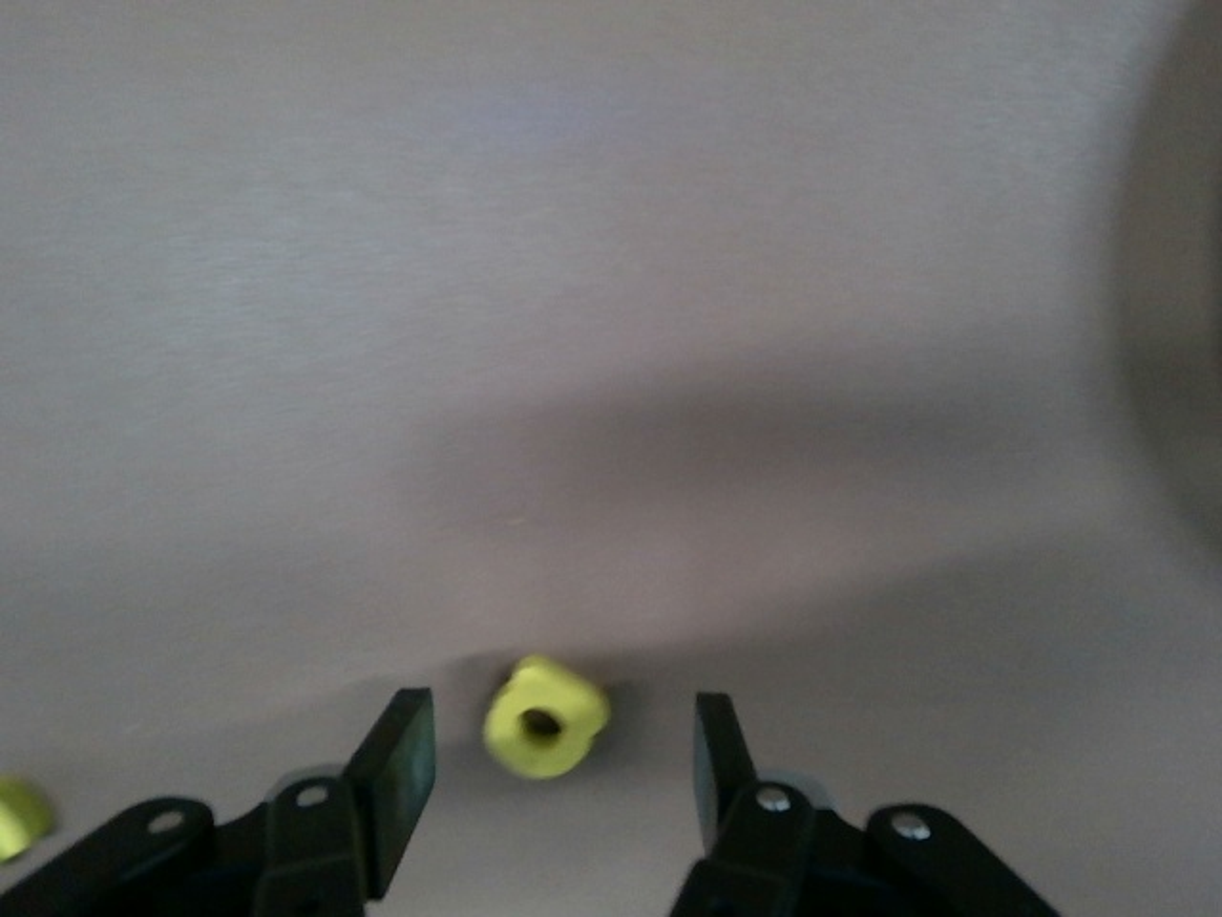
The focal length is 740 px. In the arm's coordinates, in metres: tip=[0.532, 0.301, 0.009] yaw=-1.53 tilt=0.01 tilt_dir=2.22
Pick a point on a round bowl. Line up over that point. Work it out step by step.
Round bowl: at (545, 719)
Spot straight below the gripper: (569, 711)
Gap right in the image: about -0.006 m
Gap up in the image: about -0.005 m
Image right, in the arm's axes = (cos(yaw), sin(yaw)) = (cos(-1.53), sin(-1.53)) = (0.041, -0.999)
Image up, in the arm's axes = (-sin(yaw), cos(yaw)) = (0.999, 0.041)
Move = gap right * image right + gap up * image up = -0.006 * (0.041, -0.999) + (-0.005) * (0.999, 0.041) = (-0.005, 0.006) m
Target = tip + move = (0.532, 0.301) + (-0.005, 0.006) = (0.527, 0.307) m
Length of the move = sqrt((-0.005)^2 + 0.006^2) = 0.008 m
Lined up already (within 0.02 m)? 0.008 < 0.02, so yes
